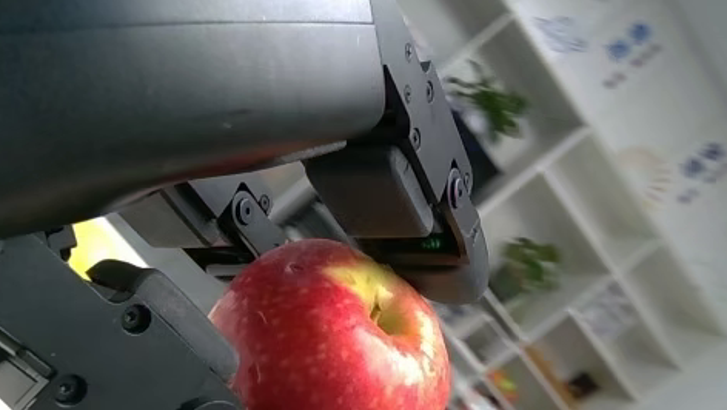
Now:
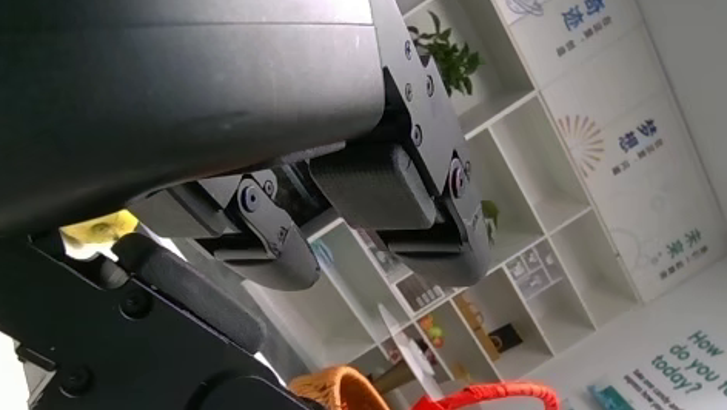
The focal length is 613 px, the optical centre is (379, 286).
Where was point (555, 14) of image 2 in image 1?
[600, 48]
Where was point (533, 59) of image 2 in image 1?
[581, 95]
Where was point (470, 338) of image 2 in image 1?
[544, 389]
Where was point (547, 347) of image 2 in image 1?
[628, 393]
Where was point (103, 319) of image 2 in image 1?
on the gripper
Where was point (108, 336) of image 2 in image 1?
on the gripper
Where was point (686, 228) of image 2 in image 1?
out of view
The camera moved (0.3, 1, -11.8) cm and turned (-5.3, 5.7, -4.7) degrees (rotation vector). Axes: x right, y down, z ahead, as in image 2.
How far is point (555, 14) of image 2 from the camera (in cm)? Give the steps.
In image 1: (600, 48)
Lens distortion: small
Without the rotation = (600, 48) rotated by (5.3, -5.7, 4.7) degrees = (561, 6)
Disparity in y = 6 - 14 = -8 px, too small to triangulate
Depth ≈ 345.2 cm
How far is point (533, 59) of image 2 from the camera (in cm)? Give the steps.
In image 1: (581, 95)
Lens distortion: small
Without the rotation = (581, 95) rotated by (5.3, -5.7, 4.7) degrees = (538, 52)
Disparity in y = 52 - 59 = -7 px, too small to triangulate
Depth ≈ 351.8 cm
